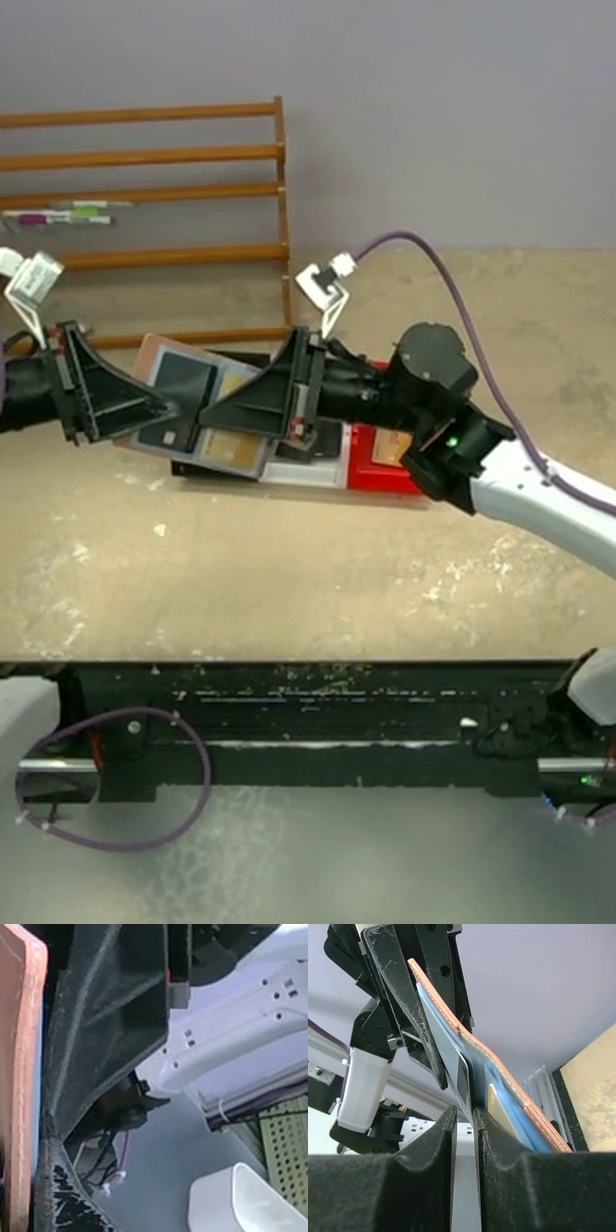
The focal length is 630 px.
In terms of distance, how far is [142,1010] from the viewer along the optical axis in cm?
21.7

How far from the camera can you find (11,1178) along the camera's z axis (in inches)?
4.34

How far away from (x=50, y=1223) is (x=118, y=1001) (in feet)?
0.379

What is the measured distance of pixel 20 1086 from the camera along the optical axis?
0.108 meters

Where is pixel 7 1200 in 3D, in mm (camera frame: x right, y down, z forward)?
(-27, 22, 112)

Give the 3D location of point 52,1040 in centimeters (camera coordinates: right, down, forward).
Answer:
(-2.8, -1.1, 17.2)

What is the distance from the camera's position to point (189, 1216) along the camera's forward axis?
87.3 cm

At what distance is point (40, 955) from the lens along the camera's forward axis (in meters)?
0.109

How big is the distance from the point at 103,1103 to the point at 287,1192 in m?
0.536

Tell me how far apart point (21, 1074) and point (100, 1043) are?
8.8cm

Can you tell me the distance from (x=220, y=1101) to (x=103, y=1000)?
873 mm

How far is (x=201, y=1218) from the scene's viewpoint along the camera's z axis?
2.821 feet

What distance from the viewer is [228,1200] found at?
84.3 cm

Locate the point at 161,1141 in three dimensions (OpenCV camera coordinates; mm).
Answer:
(8, 90, 910)

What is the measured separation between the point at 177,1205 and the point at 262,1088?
0.826ft

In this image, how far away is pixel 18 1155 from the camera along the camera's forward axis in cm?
11.0

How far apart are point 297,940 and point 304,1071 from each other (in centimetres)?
58.0

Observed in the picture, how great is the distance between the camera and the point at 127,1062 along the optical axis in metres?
0.208
